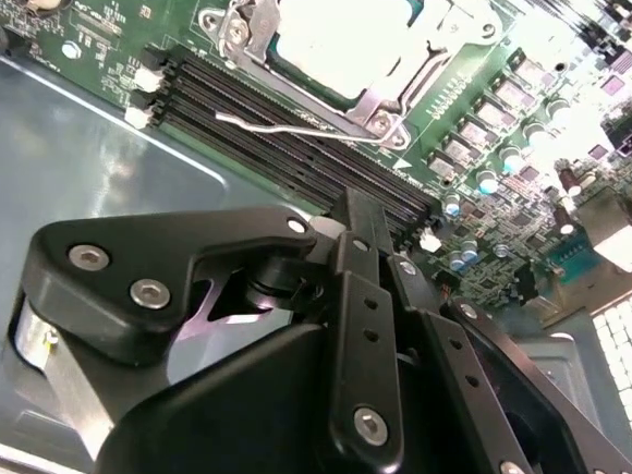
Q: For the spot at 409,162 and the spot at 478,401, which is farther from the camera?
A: The spot at 409,162.
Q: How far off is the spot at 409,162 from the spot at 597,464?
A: 14.7 cm.
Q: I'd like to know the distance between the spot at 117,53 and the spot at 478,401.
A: 20.2 cm.
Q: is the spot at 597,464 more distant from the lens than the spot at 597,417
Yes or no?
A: No.
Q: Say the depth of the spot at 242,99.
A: 19.7 cm.
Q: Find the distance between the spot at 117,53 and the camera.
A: 19.5 cm.
